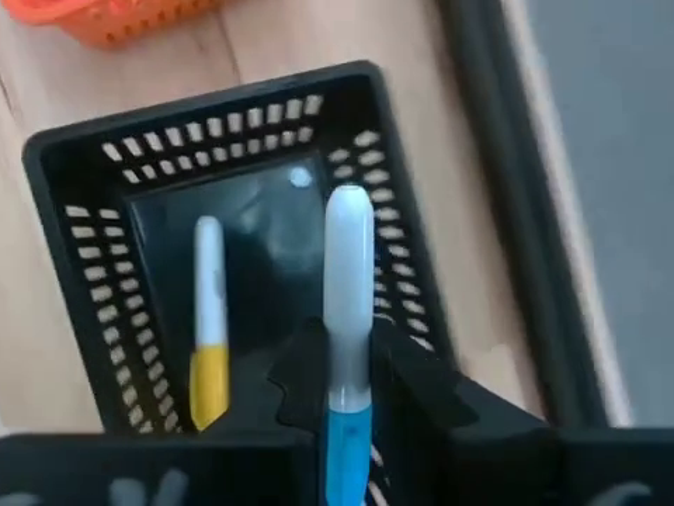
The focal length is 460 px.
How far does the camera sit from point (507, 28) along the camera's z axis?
0.656 feet

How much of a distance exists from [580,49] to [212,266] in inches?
8.00

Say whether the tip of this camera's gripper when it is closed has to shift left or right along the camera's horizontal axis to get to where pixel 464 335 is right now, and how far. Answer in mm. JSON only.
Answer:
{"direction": "right", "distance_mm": 56}

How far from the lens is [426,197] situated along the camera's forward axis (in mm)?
210

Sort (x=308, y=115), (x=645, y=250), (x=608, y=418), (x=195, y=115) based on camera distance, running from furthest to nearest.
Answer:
1. (x=645, y=250)
2. (x=608, y=418)
3. (x=308, y=115)
4. (x=195, y=115)

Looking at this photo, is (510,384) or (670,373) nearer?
(510,384)

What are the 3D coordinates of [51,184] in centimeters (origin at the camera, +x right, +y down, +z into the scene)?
(-8.5, -2.0, 12.8)

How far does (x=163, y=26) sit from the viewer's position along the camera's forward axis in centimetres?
17.9

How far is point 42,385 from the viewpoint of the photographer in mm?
173

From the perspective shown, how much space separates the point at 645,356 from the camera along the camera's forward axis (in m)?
0.240

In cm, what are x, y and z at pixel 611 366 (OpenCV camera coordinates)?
(13.1, 5.4, 22.6)

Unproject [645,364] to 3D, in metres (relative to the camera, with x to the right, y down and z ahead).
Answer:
(0.155, 0.056, 0.240)

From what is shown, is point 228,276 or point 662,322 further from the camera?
point 662,322

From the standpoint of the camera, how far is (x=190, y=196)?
18.3 cm

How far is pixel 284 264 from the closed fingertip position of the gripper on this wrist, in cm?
8.9

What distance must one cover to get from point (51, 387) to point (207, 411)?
0.065 m

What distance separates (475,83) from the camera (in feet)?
0.665

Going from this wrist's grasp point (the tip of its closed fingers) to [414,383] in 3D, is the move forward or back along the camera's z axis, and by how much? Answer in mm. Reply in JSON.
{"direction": "back", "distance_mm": 36}

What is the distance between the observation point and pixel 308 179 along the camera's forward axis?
19.4 centimetres

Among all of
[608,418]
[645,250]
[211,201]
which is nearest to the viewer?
[211,201]

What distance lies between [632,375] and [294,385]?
9.09 inches

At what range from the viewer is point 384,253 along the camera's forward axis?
174 mm

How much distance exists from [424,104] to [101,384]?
0.172 m

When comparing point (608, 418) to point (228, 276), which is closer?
point (228, 276)

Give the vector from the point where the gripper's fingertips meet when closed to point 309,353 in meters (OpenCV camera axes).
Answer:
(-0.008, 0.000, -0.026)

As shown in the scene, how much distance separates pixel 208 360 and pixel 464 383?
12.5 cm

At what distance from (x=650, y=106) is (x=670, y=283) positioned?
0.090 m
